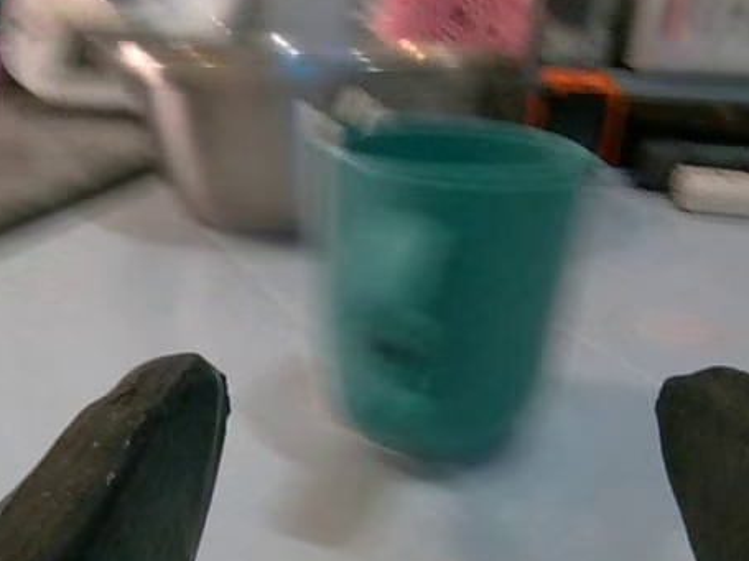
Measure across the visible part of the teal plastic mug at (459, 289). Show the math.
True size ≈ 6.5 cm
Endpoints: (327, 252), (551, 316)
Size in the image = √((551 − 327)² + (316 − 252)²) = 233 px
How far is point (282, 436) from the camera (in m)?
0.227
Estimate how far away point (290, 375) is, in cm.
26.3
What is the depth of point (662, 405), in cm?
10.3
